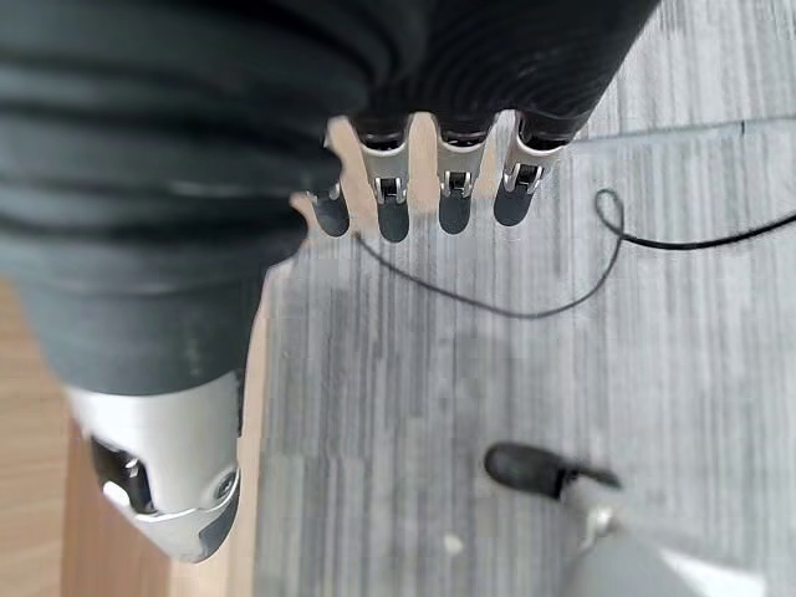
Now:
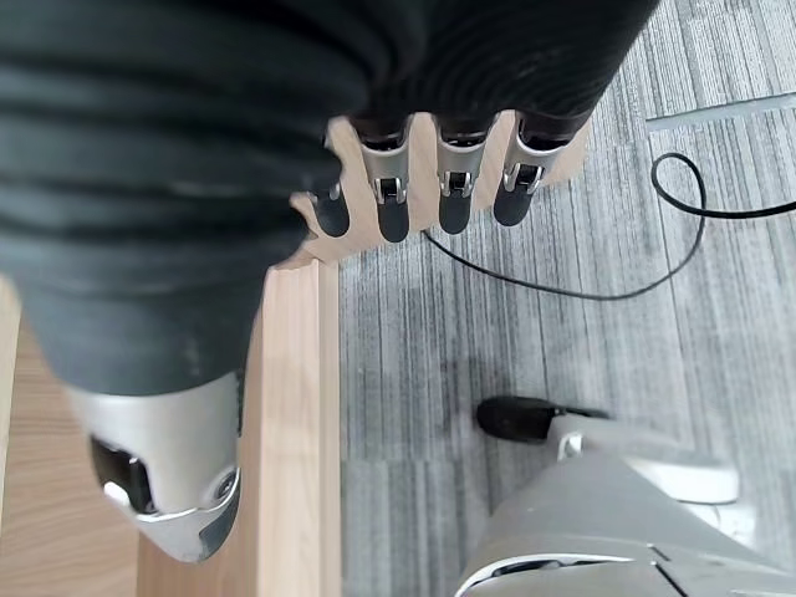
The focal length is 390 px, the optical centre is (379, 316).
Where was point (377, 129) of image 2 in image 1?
on the gripper
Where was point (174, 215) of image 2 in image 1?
on the gripper
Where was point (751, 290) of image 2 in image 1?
[643, 317]
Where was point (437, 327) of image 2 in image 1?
[359, 330]
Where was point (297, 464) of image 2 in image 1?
hidden
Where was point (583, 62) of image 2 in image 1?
on the gripper
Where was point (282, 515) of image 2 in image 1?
hidden
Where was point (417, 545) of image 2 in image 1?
[325, 533]
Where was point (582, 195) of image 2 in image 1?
hidden
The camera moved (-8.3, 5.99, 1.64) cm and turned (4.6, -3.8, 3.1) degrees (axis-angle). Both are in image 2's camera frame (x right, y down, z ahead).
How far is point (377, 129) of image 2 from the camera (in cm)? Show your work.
Same point in image 1: it moves with the camera, so can't triangulate
Depth by eye ≈ 10.9 cm
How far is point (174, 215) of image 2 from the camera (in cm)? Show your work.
Same point in image 1: it moves with the camera, so can't triangulate
Depth by eye ≈ 4.5 cm
